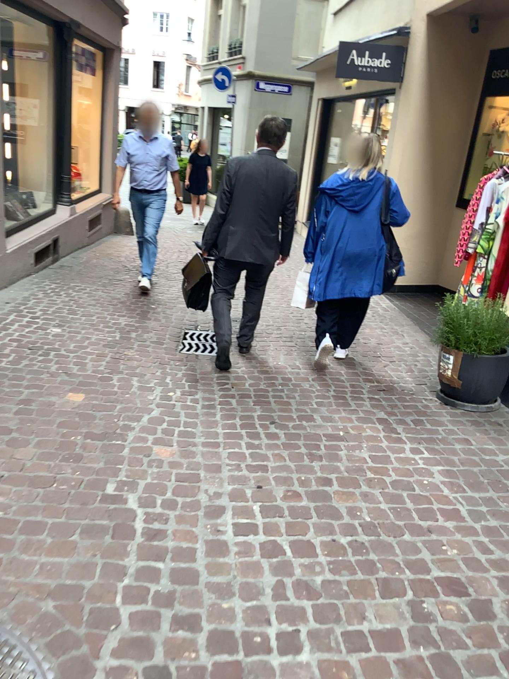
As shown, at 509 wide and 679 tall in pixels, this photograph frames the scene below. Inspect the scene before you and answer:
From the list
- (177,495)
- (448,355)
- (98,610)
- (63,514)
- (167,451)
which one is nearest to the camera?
(98,610)

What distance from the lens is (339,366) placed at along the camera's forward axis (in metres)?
4.02

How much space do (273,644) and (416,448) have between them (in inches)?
60.3

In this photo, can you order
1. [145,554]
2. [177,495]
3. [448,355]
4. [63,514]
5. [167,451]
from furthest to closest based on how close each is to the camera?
1. [448,355]
2. [167,451]
3. [177,495]
4. [63,514]
5. [145,554]

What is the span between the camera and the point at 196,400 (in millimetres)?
3283

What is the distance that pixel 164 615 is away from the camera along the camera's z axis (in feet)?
5.60

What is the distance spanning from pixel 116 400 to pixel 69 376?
42 centimetres

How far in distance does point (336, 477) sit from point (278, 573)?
723 mm

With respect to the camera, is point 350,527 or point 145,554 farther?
point 350,527

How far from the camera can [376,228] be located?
369 cm

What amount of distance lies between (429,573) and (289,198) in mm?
2478

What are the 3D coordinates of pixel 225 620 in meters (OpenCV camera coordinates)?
(-0.09, 0.88, 1.72)

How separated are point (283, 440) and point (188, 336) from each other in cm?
152

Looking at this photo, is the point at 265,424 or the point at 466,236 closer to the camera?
the point at 265,424

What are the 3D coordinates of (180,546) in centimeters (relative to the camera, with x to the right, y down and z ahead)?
(-26, 77, 203)

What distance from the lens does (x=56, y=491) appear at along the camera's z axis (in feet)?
7.38

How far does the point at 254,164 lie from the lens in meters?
3.54

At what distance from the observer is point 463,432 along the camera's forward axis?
10.3 feet

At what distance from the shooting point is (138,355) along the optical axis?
385cm

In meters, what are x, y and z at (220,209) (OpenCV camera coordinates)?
(-0.22, -0.79, 3.65)

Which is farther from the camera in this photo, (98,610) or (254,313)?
(254,313)

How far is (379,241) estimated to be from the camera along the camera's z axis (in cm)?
371

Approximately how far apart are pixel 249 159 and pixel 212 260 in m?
0.69
